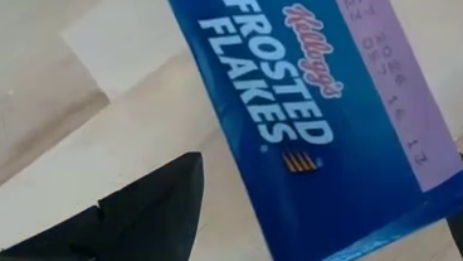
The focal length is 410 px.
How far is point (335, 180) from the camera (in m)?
0.07
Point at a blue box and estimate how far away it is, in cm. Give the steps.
Location: (351, 168)
Endpoints: (219, 119), (406, 43)
Apparent size = √((406 - 219)² + (119 - 43)²) = 202 px
Actual size ≈ 3.9 cm
Depth = focal length × actual size / apparent size = 410 × 3.9 / 202 = 7.9 cm
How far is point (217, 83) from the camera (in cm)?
7.6
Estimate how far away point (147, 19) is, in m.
0.20
